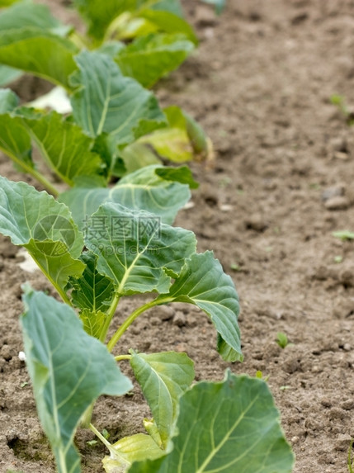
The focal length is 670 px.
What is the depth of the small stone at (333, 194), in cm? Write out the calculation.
Edges: (321, 195), (344, 188)
Real size ≈ 11.4 cm
Apparent size = √((344 − 321)² + (195 − 188)²) = 24 px
Distance from the camera = focal length × real size ÷ apparent size = 670 × 11.4 ÷ 24 = 318.2 cm
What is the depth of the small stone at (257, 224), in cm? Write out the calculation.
Edges: (244, 224), (268, 224)
Real size ≈ 10.6 cm
Apparent size = 268 − 244 = 24 px
Distance from the camera = focal length × real size ÷ apparent size = 670 × 10.6 ÷ 24 = 295.9 cm
